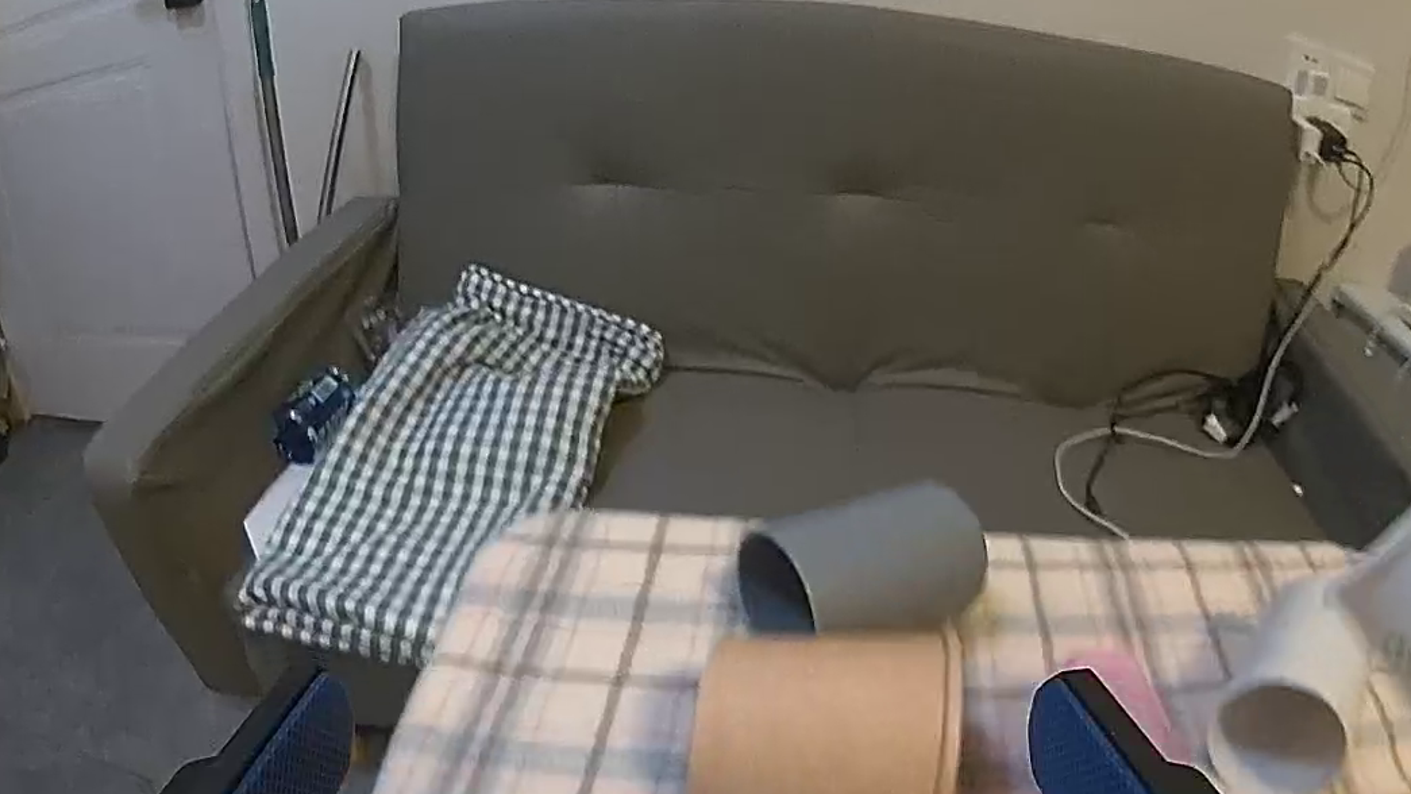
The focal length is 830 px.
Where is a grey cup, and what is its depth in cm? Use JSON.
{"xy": [860, 579], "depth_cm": 33.1}
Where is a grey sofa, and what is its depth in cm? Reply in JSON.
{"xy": [839, 218], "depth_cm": 92.8}
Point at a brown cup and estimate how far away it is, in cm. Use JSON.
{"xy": [828, 751], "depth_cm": 25.0}
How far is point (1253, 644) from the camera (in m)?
0.30
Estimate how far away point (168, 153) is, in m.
1.11
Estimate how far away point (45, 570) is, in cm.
108.7
